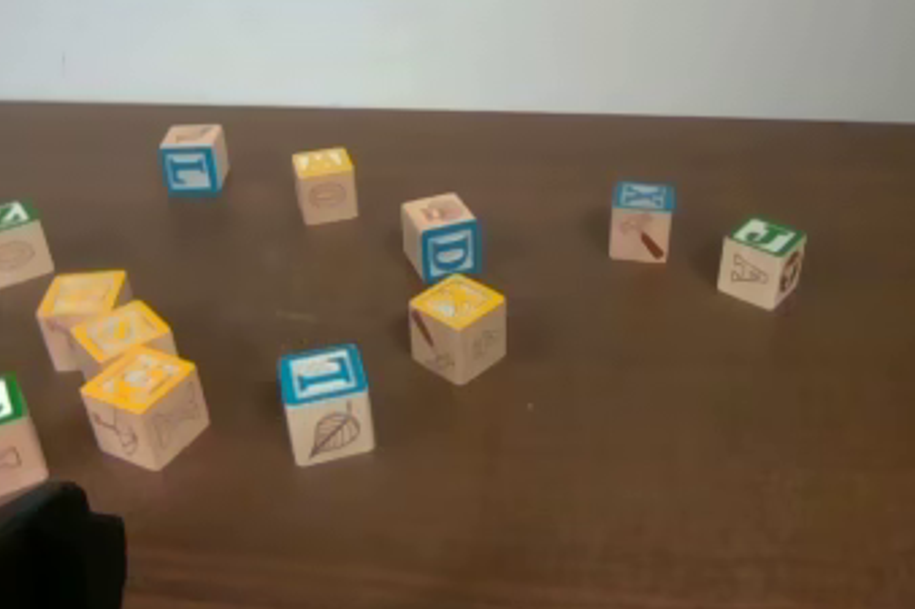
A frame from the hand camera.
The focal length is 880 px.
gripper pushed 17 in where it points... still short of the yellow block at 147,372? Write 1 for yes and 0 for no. 0
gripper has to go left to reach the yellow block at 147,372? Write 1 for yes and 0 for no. 1
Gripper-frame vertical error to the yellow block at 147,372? down by 4.8 in
